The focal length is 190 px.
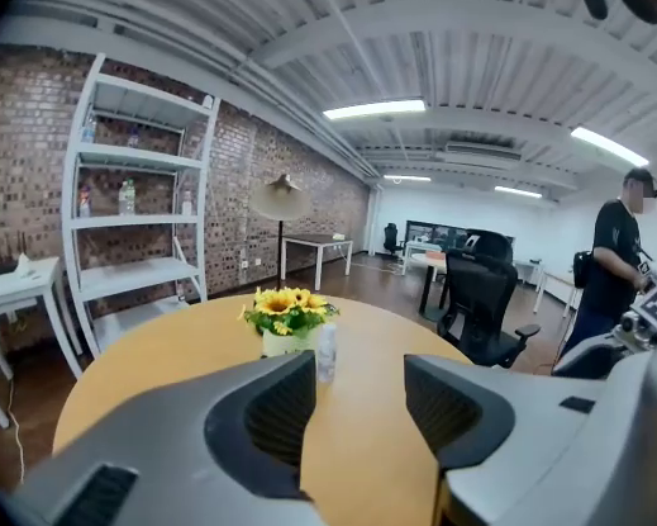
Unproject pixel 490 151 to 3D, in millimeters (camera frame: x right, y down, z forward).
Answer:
(2858, -2033, 2401)

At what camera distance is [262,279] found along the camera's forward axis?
2.937m

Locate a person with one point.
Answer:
[610, 270]

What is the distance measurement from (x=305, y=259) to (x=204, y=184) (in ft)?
8.558

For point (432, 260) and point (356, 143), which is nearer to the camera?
point (432, 260)

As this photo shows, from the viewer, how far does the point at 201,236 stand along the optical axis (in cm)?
144.5

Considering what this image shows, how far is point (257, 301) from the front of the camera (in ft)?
1.403

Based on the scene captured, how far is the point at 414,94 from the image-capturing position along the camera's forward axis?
1.947 metres

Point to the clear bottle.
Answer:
(324,351)

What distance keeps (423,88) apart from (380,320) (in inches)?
114.86

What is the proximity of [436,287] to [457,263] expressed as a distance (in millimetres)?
3017

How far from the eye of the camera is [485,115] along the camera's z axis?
170.8 cm

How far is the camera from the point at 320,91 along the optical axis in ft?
7.458

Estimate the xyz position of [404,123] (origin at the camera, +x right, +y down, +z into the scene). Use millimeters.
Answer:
(1091, -2117, 2342)

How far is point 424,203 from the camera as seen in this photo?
5.073 meters

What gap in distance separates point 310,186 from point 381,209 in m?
3.081

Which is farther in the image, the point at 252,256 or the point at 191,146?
the point at 252,256

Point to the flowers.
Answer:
[281, 308]

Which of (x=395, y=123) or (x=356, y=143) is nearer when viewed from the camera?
(x=395, y=123)

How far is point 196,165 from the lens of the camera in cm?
125.4
